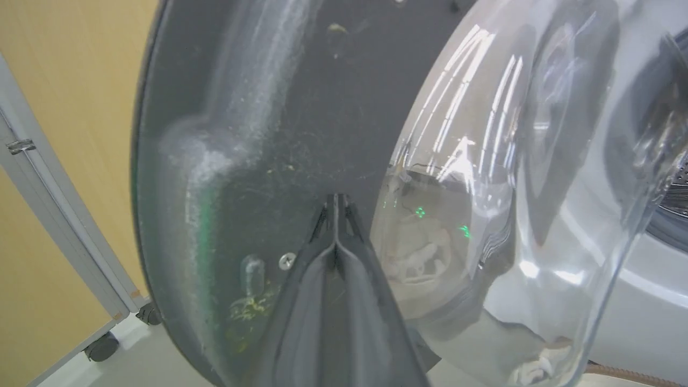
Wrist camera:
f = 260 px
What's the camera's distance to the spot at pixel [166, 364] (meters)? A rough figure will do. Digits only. 0.57
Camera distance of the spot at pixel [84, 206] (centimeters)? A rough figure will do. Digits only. 44
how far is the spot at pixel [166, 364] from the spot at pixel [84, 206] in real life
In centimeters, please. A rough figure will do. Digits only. 39
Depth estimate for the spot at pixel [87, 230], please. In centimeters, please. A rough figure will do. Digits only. 45
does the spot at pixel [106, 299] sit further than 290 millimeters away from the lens yes
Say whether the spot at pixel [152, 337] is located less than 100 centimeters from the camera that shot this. yes
